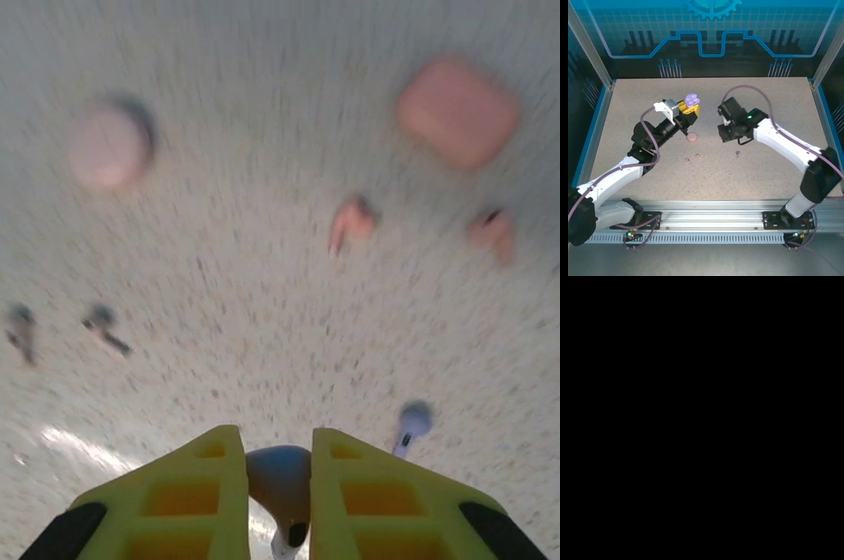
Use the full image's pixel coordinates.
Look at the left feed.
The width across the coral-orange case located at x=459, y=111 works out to 5.8 cm.
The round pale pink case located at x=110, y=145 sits 25.2 cm from the camera.
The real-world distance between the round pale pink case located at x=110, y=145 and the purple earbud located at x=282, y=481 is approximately 22.3 cm.
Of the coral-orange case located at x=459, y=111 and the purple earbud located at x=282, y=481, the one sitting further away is the coral-orange case.
